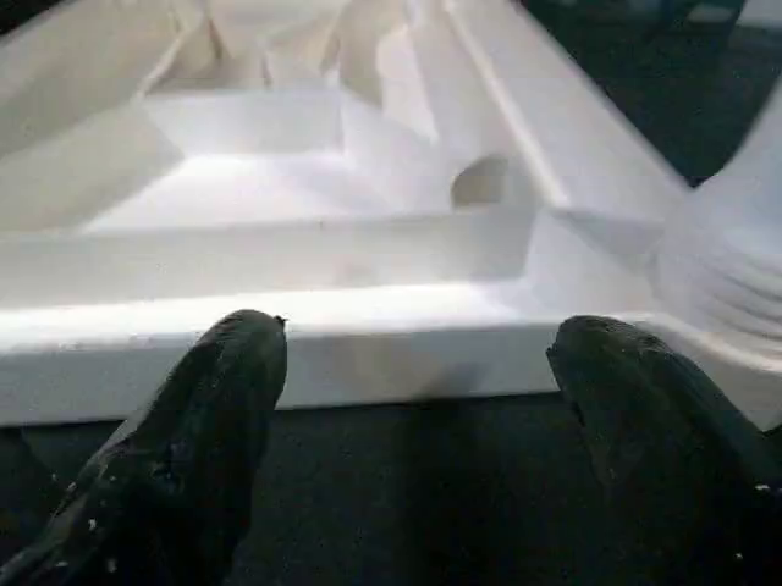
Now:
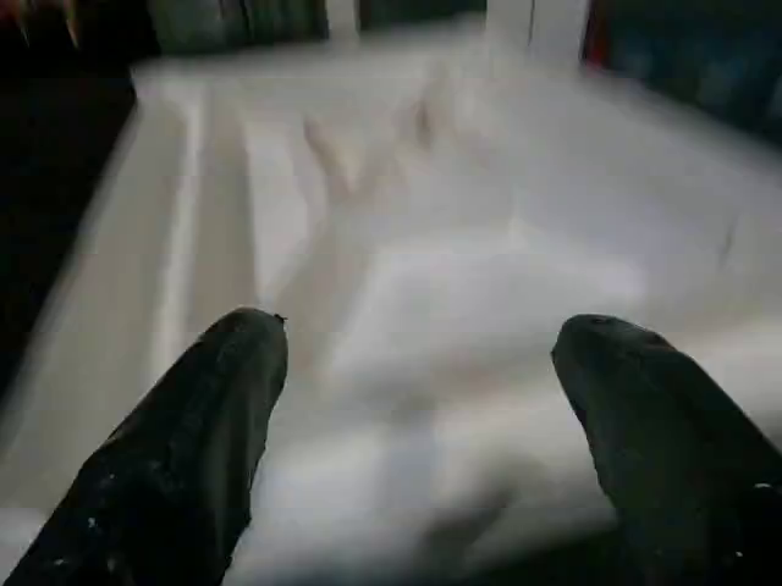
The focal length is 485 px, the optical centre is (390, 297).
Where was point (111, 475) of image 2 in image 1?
on the gripper
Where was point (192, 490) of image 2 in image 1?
on the gripper
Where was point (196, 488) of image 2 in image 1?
on the gripper
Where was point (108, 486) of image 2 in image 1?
on the gripper
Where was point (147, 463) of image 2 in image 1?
on the gripper
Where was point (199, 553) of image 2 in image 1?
on the gripper
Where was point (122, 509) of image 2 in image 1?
on the gripper
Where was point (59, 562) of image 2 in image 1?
on the gripper
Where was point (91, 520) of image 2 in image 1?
on the gripper
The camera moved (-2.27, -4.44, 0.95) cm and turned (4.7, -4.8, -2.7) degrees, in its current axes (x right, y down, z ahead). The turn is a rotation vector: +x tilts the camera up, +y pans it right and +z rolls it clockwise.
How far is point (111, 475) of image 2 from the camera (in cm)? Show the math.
Match in image 1: it moves with the camera, so can't triangulate
Estimated depth: about 5.3 cm
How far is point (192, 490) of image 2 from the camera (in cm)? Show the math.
Match in image 1: it moves with the camera, so can't triangulate
Estimated depth: about 5.8 cm
